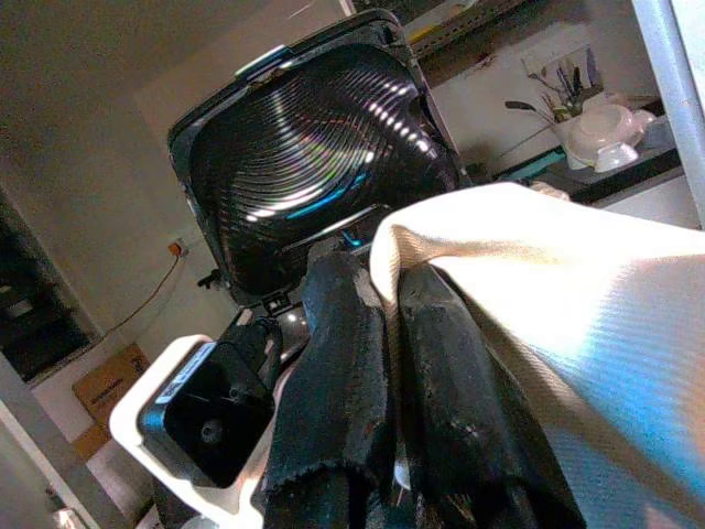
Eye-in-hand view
nearest pick (the point at (563, 349), the point at (431, 184)) ... The point at (563, 349)
the point at (237, 395) vs the point at (676, 130) farther ... The point at (676, 130)
estimated depth of the point at (562, 243) ... 81 mm
depth at the point at (28, 432) ... 421 mm
Distance (the point at (563, 349), the point at (562, 243)) ... 19 mm
depth reading for the point at (184, 148) ... 768 mm
dist the point at (431, 184) to the point at (237, 395) ... 571 mm
